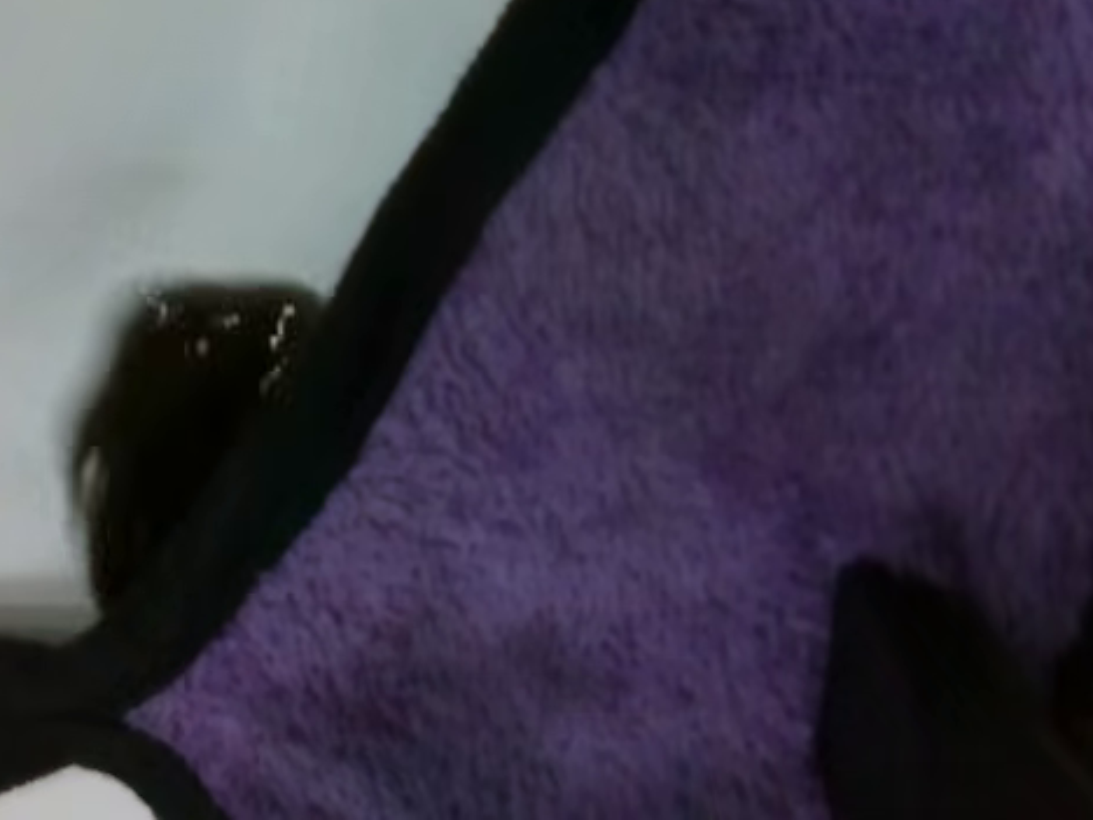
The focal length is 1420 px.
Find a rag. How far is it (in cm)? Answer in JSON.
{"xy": [713, 353], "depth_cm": 13.5}
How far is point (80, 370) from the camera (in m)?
0.137
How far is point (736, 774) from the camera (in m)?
0.137
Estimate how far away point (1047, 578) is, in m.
0.120
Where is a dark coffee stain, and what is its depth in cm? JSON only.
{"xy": [192, 400], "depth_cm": 13.5}
